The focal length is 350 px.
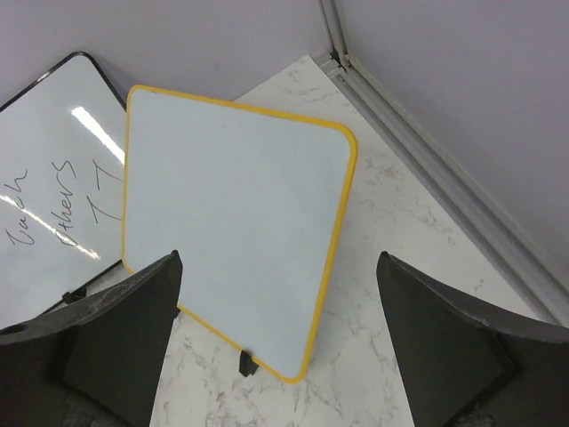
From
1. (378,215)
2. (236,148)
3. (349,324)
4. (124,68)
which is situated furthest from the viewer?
(124,68)

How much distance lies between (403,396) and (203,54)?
57.8 centimetres

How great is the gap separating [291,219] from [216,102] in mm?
152

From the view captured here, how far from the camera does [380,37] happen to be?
50.6 centimetres

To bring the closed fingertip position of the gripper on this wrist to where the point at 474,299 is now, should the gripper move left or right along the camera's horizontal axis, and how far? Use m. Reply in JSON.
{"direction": "right", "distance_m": 0.054}

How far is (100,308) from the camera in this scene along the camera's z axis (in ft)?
0.289

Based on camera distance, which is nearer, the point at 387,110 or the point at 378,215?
the point at 378,215

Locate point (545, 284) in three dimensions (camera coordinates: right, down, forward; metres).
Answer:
(0.286, 0.076, 0.374)

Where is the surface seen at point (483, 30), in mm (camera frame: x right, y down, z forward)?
(182, -167, 312)

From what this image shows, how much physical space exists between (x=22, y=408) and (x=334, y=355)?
0.375 meters

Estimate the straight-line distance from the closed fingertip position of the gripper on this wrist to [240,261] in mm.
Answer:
250

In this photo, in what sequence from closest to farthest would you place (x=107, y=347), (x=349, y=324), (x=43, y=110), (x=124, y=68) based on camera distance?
(x=107, y=347) → (x=349, y=324) → (x=43, y=110) → (x=124, y=68)

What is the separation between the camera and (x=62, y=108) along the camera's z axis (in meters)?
0.519

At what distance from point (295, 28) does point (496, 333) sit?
64.9 centimetres

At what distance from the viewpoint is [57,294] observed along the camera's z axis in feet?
1.821

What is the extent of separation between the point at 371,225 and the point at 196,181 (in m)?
0.229

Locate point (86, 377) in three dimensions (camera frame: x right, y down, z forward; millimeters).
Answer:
(-44, 37, 77)

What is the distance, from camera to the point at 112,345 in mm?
89

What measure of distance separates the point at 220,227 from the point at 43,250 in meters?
0.347

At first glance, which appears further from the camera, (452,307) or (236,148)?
(236,148)

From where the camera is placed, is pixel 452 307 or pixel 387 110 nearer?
pixel 452 307

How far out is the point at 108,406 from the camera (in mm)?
87

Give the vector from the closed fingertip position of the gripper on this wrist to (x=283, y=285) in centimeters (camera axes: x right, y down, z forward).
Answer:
(0.2, 5.3, 21.2)

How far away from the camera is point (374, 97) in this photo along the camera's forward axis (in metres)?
0.592

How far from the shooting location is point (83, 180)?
529 mm

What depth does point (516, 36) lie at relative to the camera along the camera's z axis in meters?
0.282

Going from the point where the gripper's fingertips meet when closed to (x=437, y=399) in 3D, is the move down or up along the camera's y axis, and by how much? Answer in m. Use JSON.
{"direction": "down", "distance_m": 0.029}
